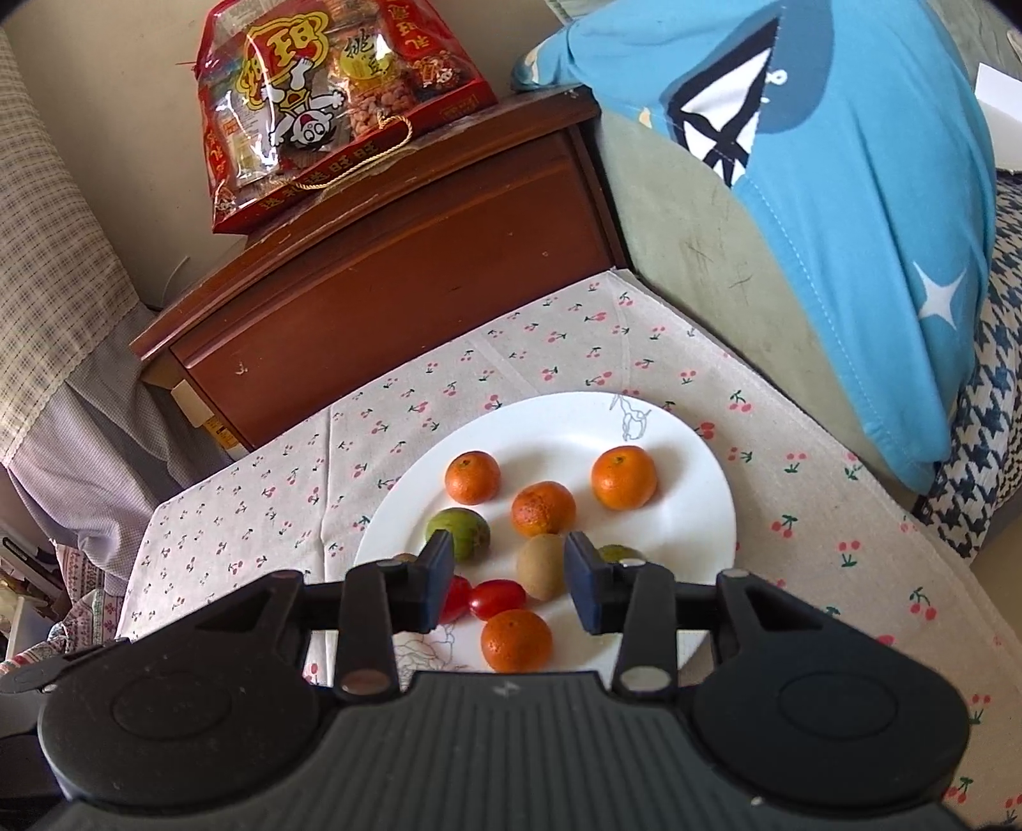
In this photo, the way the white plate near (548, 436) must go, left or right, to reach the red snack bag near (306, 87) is left.
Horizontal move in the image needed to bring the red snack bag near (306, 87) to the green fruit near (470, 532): right.
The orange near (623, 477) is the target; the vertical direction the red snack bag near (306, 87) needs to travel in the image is down.
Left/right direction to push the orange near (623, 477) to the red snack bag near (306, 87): left.
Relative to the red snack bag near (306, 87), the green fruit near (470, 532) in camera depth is closer.
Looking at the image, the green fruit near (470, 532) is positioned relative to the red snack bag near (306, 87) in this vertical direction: down.
